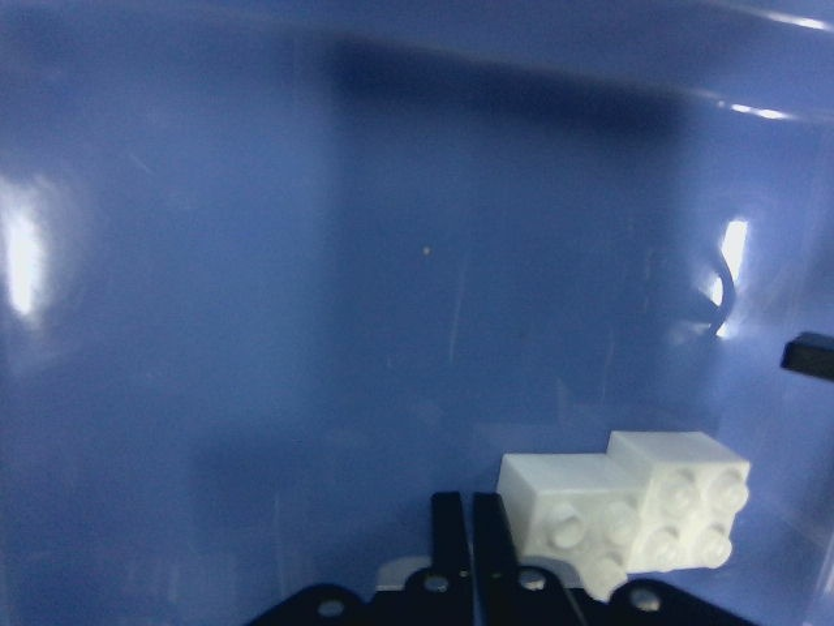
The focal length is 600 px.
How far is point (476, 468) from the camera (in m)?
0.159
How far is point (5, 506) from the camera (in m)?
0.124
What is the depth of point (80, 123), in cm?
11.1
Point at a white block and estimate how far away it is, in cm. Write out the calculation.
Pixel: (693, 479)
Endpoints: (678, 433), (678, 567)
Size in pixels = 567 - 433 = 134 px
Actual size ~ 3.5 cm
Distance = focal length * actual size / size in pixels = 600 * 3.5 / 134 = 15.7 cm
